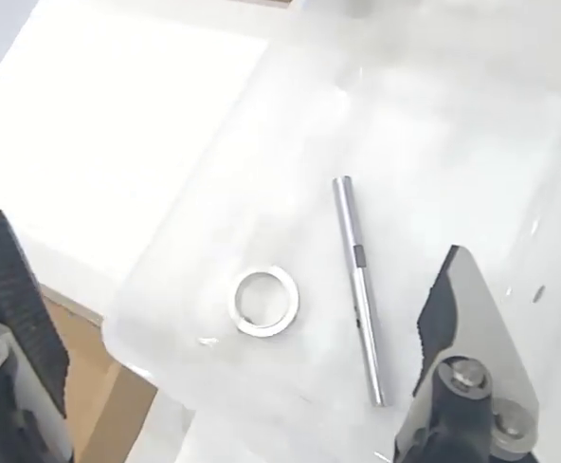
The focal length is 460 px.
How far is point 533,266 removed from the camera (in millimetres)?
300

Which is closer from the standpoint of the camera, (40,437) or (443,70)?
(40,437)

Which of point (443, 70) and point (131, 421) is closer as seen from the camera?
point (131, 421)

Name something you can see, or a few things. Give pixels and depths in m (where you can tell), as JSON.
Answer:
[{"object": "steel rod", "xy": [358, 287], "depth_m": 0.305}, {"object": "metal ring", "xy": [267, 326]}]

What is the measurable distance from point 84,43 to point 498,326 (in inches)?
16.91

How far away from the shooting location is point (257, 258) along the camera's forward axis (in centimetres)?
32.4

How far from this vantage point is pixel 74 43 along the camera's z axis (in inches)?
16.05

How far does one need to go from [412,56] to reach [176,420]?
1.017 feet

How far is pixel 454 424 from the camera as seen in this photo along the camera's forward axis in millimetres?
82

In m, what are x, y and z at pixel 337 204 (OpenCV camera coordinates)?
(0.039, -0.019, 0.326)

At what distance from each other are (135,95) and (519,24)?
297 millimetres

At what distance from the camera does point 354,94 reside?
350 millimetres

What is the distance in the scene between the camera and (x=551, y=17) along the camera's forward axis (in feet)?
1.126

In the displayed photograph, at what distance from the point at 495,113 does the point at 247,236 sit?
7.33 inches

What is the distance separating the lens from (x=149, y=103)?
0.376 metres

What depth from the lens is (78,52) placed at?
15.90 inches

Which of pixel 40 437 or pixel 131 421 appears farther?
pixel 131 421

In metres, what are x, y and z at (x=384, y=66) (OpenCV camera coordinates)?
(0.076, -0.122, 0.353)
